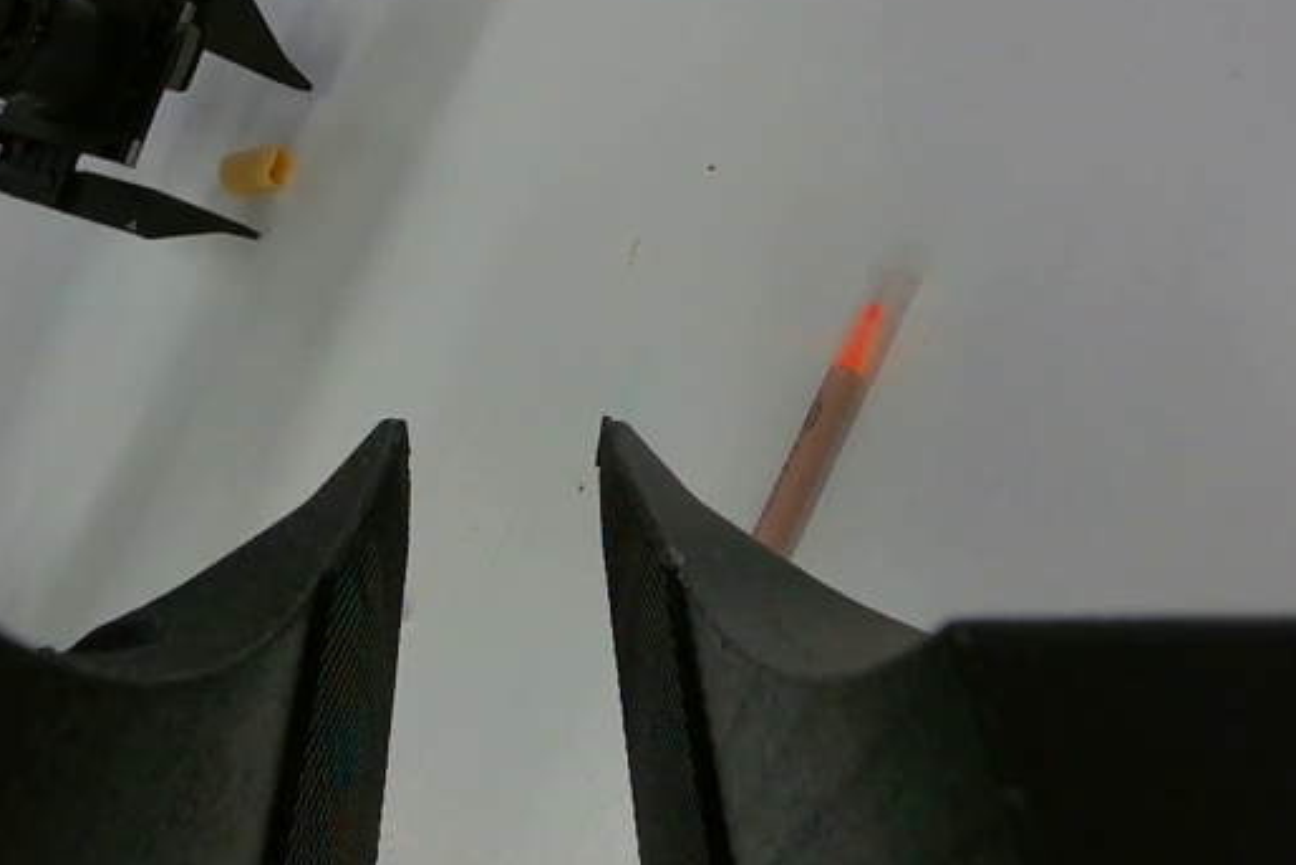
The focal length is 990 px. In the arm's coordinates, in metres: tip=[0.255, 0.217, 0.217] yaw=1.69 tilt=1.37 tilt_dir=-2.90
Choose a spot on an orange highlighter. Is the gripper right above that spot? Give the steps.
Orange highlighter: at (876, 324)
Where the gripper would land: (838, 629)
Error right in the image ~ 0.029 m
Error up in the image ~ 0.096 m
Image right, in the arm's axes = (cos(yaw), sin(yaw)) = (cos(1.69), sin(1.69)) = (-0.119, 0.993)
Image up, in the arm's axes = (-sin(yaw), cos(yaw)) = (-0.993, -0.119)
Move = error right * image right + error up * image up = 0.029 * (-0.119, 0.993) + 0.096 * (-0.993, -0.119) = (-0.099, 0.017) m
New position = tip + move = (0.255, 0.217) + (-0.099, 0.017) = (0.156, 0.234) m
Length of the move = sqrt((-0.099)**2 + 0.017**2) = 0.100 m
Lined up (within 0.02 m)? 0.100 >= 0.02, so no
